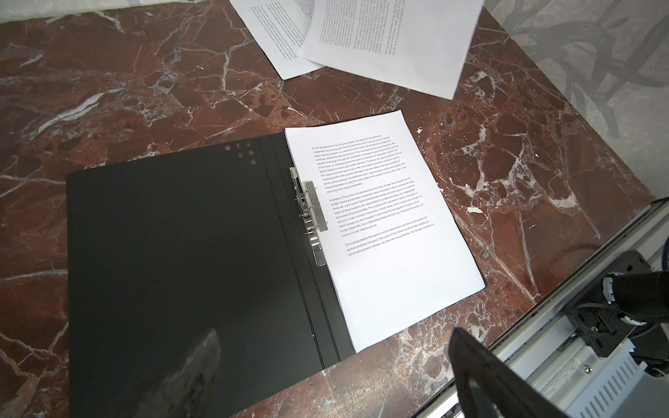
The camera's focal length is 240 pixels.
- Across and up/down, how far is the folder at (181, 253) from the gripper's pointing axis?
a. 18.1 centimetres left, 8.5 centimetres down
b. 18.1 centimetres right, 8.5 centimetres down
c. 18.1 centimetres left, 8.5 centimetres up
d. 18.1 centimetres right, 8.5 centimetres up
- a
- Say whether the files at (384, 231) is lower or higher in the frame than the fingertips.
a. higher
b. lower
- a
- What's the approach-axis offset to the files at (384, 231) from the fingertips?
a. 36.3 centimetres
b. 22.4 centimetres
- b
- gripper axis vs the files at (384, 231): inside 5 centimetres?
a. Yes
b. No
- b
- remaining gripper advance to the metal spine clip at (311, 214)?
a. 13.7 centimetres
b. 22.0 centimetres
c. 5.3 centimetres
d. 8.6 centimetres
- b
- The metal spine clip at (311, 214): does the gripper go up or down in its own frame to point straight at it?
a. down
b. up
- a
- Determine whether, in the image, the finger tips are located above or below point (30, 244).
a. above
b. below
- b
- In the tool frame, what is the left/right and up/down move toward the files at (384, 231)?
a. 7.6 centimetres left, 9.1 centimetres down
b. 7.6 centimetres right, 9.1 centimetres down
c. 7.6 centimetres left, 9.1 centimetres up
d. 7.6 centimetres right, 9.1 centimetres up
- b
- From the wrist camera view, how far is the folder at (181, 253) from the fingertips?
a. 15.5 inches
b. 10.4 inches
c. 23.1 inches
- b
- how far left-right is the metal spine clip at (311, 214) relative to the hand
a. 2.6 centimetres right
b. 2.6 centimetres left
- b
